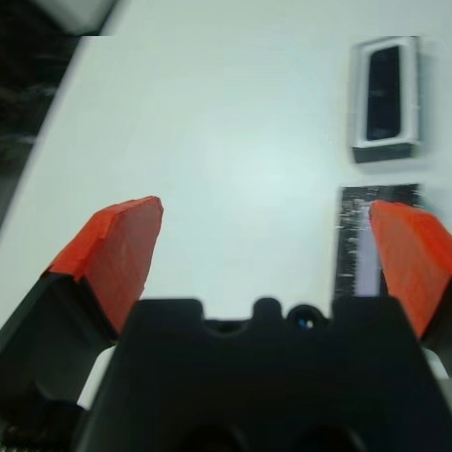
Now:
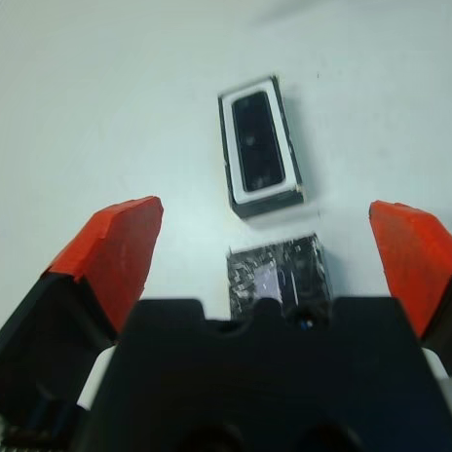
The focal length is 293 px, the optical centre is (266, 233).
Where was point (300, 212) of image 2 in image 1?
[412, 163]
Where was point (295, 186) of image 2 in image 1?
[412, 140]
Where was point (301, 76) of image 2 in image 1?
[441, 30]
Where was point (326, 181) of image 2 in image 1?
[442, 139]
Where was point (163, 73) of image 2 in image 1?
[300, 13]
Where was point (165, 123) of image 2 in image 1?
[297, 65]
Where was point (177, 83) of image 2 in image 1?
[313, 25]
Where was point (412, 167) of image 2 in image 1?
out of view
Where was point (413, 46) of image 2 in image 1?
out of view
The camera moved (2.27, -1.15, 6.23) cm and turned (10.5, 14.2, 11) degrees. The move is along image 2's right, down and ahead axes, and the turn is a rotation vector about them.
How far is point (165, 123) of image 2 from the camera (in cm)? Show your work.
Same point in image 1: (297, 65)
Lens distortion: small
Corrected for the turn = (297, 65) rotated by (-10.5, -14.2, -11) degrees = (199, 132)
Disparity in x = 199 - 165 = 34 px
Pixels from centre = 199 - 266 = -67 px
Depth = (focal length * move right - pixels from centre * move ahead) / disparity = (293 * 2.27 - (-67) * 6.23) / 34 = (665.11 - (-417.41)) / 34 = 1082.52 / 34 = 31.8 cm
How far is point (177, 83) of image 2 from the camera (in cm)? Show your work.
Same point in image 1: (313, 25)
Lens distortion: small
Corrected for the turn = (313, 25) rotated by (-10.5, -14.2, -11) degrees = (207, 98)
Disparity in x = 207 - 177 = 30 px
Pixels from centre = 207 - 266 = -59 px
Depth = (focal length * move right - pixels from centre * move ahead) / disparity = (293 * 2.27 - (-59) * 6.23) / 30 = (665.11 - (-367.57)) / 30 = 1032.68 / 30 = 34.4 cm
